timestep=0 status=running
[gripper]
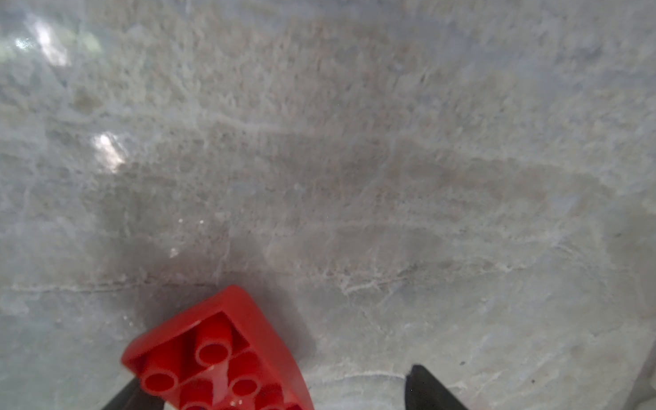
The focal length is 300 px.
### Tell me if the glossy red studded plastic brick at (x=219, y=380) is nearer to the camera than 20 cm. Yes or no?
yes

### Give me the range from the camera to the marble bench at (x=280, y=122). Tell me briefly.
The depth is 7.7 cm.

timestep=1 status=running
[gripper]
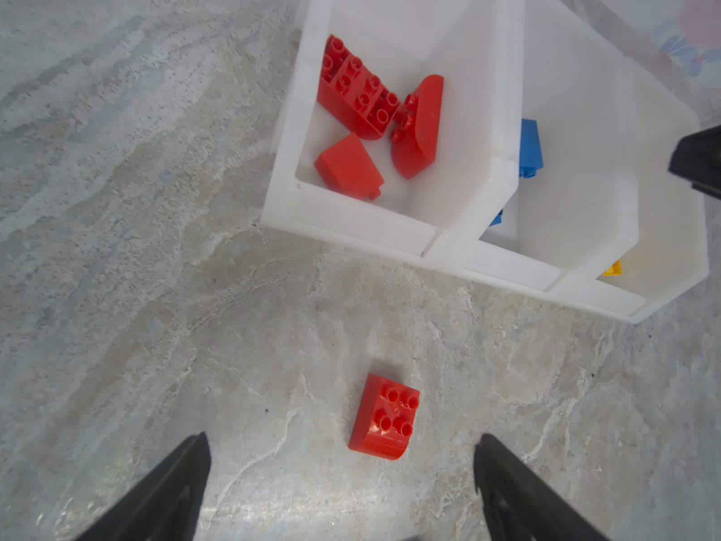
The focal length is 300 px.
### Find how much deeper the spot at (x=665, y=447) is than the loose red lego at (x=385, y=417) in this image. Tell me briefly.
Around 17.6 cm deeper.

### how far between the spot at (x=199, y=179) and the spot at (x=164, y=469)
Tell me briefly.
Roughly 15.2 cm in a straight line.

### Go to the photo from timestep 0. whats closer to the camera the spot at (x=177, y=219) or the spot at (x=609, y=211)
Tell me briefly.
That would be the spot at (x=177, y=219).

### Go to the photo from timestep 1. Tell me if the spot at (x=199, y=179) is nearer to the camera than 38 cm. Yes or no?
yes

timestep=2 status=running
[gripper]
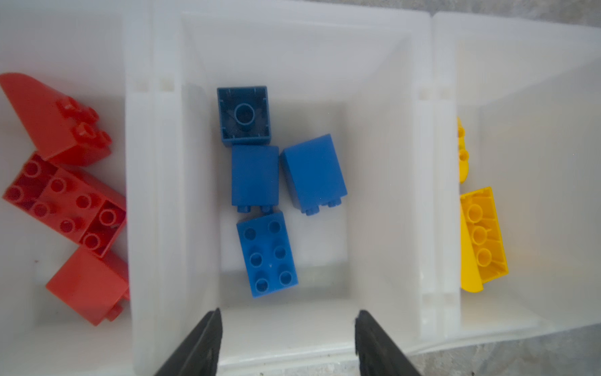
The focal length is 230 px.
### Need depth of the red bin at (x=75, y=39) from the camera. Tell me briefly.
Around 9.6 cm.

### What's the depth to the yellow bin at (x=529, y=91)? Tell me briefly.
That's 16.3 cm.

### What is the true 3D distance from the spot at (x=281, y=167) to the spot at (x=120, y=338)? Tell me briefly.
Close to 14.5 cm.

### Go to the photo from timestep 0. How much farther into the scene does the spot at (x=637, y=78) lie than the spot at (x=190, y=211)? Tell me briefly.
2.9 cm behind.

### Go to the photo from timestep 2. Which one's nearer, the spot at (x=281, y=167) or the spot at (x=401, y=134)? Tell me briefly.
The spot at (x=401, y=134), I think.

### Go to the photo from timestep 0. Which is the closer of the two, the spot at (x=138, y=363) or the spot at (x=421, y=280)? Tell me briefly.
the spot at (x=138, y=363)

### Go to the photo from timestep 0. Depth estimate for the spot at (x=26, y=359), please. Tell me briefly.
8.0 cm.

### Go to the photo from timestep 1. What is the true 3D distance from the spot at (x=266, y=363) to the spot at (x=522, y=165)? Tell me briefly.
It's about 24.3 cm.

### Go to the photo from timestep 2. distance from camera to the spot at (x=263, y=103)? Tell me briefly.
Close to 15.0 cm.

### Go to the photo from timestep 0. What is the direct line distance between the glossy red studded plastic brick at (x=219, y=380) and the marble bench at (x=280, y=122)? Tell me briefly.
I'd say 7.0 cm.

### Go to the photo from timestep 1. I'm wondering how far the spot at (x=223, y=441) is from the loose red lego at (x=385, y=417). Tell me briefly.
The distance is about 9.7 cm.

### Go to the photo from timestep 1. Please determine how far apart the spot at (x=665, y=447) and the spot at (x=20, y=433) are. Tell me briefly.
Just about 57.2 cm.

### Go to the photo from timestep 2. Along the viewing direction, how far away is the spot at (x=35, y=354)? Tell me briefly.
Approximately 11.7 cm.

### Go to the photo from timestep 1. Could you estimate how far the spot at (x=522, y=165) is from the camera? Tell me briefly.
I'd estimate 25.8 cm.

